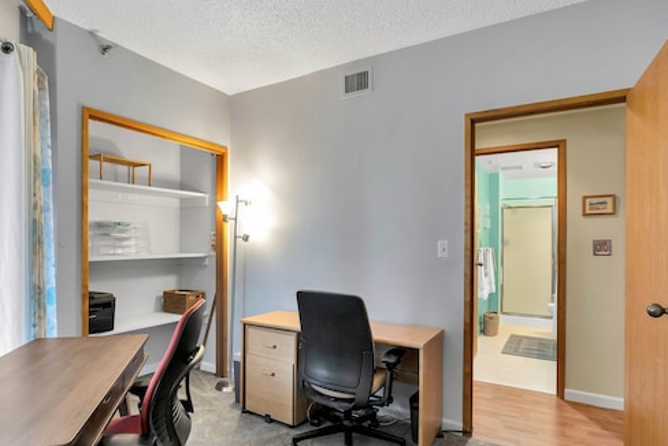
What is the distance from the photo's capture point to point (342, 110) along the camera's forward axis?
3.20 meters

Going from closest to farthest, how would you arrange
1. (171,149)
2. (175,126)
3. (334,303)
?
1. (334,303)
2. (175,126)
3. (171,149)

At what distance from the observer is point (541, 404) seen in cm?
325

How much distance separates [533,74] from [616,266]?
1.78 meters

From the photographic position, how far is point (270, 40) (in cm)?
281

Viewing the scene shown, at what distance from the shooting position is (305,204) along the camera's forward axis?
11.0 feet

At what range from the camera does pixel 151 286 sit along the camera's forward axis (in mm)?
3748

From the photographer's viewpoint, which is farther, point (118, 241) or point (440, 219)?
point (118, 241)

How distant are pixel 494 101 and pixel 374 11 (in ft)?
3.13

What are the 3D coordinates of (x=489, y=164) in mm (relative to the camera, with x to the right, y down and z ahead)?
(2102, -781, 5683)

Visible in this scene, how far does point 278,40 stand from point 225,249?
1.81 m

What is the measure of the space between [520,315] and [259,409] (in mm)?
5429

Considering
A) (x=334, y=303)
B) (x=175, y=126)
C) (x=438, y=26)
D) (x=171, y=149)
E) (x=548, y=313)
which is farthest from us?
(x=548, y=313)

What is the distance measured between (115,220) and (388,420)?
282 centimetres

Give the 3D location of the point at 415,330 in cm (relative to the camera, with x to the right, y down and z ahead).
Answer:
(54, 72, 268)

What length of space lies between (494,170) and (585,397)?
142 inches

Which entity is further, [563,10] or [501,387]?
[501,387]

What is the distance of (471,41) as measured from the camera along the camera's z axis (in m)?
2.78

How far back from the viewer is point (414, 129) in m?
2.93

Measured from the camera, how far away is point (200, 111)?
3500 mm

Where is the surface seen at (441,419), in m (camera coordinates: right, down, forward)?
(0.72, 1.32, 2.69)

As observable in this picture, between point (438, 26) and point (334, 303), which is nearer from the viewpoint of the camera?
point (334, 303)

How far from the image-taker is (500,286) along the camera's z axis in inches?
271
